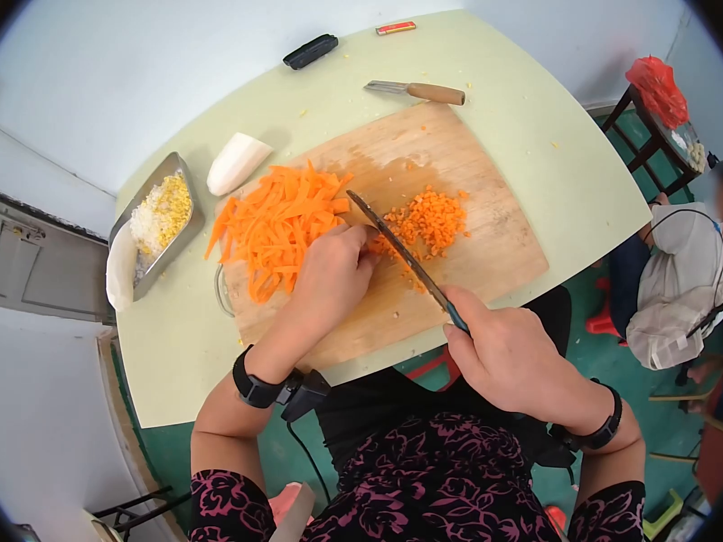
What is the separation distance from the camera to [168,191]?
0.391 m

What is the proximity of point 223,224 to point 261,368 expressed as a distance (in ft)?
0.695

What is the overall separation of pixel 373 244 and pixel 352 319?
3.39 inches

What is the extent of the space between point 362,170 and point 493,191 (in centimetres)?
16.3

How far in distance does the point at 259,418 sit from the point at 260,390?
0.044 metres

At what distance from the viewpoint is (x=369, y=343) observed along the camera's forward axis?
294mm

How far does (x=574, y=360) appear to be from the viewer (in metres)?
0.833

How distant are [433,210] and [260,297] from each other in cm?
22.8

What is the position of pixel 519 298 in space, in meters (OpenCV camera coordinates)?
(0.183, 0.031, 0.284)

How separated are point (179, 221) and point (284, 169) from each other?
0.204m

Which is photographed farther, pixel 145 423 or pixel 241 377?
pixel 145 423

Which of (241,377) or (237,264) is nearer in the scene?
(241,377)

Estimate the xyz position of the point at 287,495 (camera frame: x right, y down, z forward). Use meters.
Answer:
(-0.308, 0.953, 0.859)

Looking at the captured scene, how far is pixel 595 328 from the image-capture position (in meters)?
0.829

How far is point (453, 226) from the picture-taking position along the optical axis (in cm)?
29.4

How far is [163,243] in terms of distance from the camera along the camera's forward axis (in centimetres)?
37.6

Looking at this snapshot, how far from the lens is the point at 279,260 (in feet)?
1.054

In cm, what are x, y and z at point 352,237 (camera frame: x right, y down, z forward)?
(-0.8, -2.9, 24.4)

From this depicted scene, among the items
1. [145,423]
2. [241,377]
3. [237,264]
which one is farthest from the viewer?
[145,423]

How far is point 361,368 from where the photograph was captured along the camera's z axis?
30.6 cm

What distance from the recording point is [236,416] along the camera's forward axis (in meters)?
0.238

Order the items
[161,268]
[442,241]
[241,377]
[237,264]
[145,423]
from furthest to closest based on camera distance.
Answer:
[145,423]
[161,268]
[237,264]
[442,241]
[241,377]

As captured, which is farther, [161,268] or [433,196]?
[161,268]
